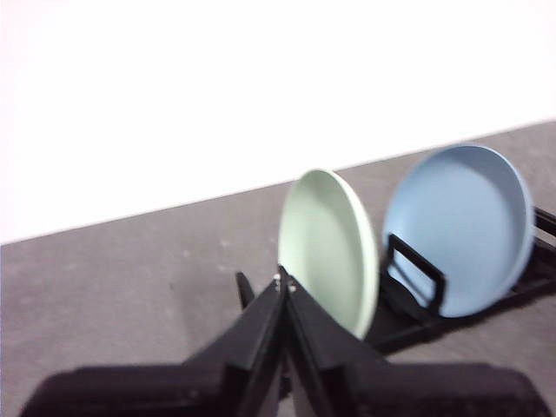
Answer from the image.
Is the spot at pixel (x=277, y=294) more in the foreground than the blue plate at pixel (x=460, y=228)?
Yes
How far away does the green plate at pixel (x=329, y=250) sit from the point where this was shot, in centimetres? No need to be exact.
~44 cm
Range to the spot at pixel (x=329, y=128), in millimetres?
~861 mm
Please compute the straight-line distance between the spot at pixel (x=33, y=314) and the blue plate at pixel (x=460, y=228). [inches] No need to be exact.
~23 in
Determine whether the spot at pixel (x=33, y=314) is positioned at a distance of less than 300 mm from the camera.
No
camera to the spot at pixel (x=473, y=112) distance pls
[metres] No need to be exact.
~0.96 m
